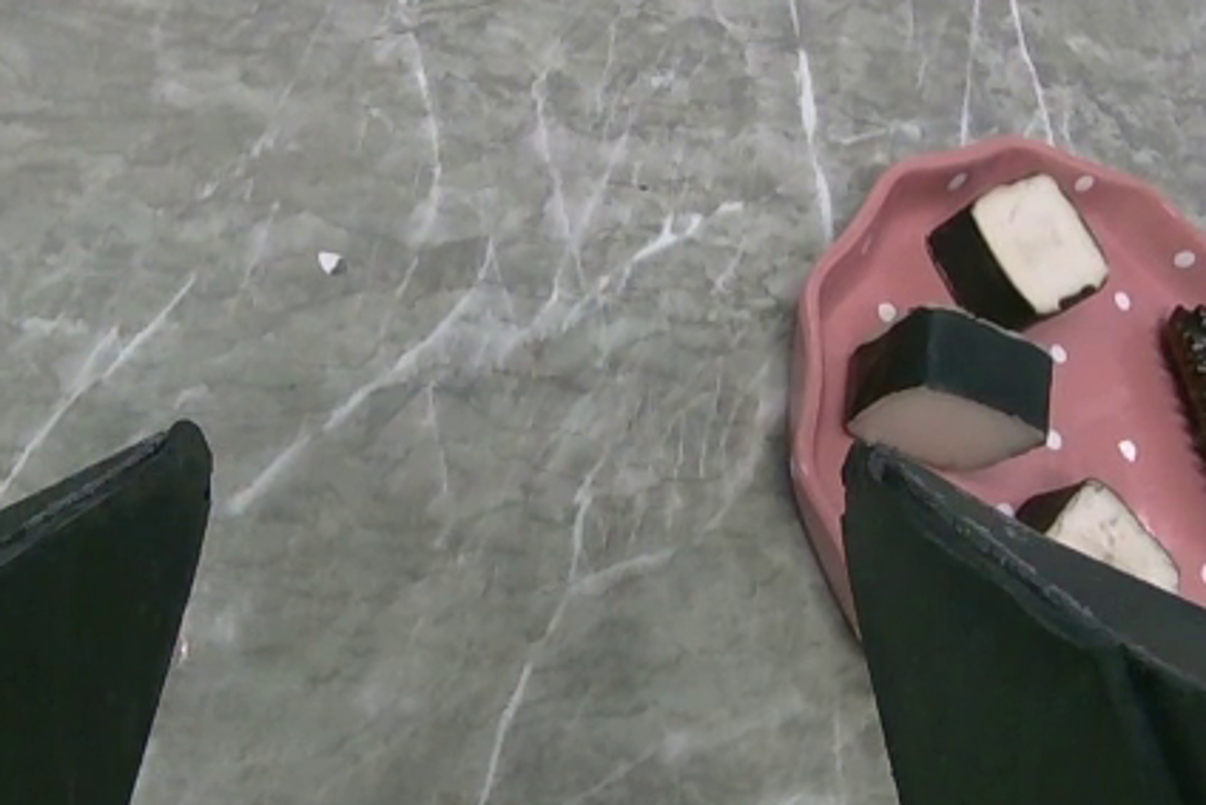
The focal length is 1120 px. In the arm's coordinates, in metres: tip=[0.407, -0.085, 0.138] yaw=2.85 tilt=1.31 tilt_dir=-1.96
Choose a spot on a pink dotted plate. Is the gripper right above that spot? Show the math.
Pink dotted plate: pixel (1116, 408)
Spot straight below the gripper: (348, 605)
Offset right in the picture ≈ 0.227 m
Offset up in the picture ≈ 0.073 m
Picture right, in the arm's axes = (cos(yaw), sin(yaw)) = (cos(2.85), sin(2.85)) = (-0.958, 0.287)
Picture up, in the arm's axes = (-sin(yaw), cos(yaw)) = (-0.287, -0.958)
Move = offset right × picture right + offset up × picture up = 0.227 × (-0.958, 0.287) + 0.073 × (-0.287, -0.958) = (-0.238, -0.005) m
New position = tip + move = (0.407, -0.085) + (-0.238, -0.005) = (0.169, -0.090) m
Length of the move = √((-0.238)² + (-0.005)²) = 0.238 m
Lined up (within 0.02 m)? 0.238 ≥ 0.02, so no
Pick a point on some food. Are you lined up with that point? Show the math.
Food: pixel (945, 391)
Spot straight below the gripper: (348, 605)
Offset right in the picture ≈ 0.131 m
Offset up in the picture ≈ 0.053 m
Picture right, in the arm's axes = (cos(yaw), sin(yaw)) = (cos(2.85), sin(2.85)) = (-0.958, 0.287)
Picture up, in the arm's axes = (-sin(yaw), cos(yaw)) = (-0.287, -0.958)
Move = offset right × picture right + offset up × picture up = 0.131 × (-0.958, 0.287) + 0.053 × (-0.287, -0.958) = (-0.141, -0.013) m
New position = tip + move = (0.407, -0.085) + (-0.141, -0.013) = (0.266, -0.098) m
Length of the move = √((-0.141)² + (-0.013)²) = 0.142 m
Lined up (within 0.02 m)? 0.142 ≥ 0.02, so no
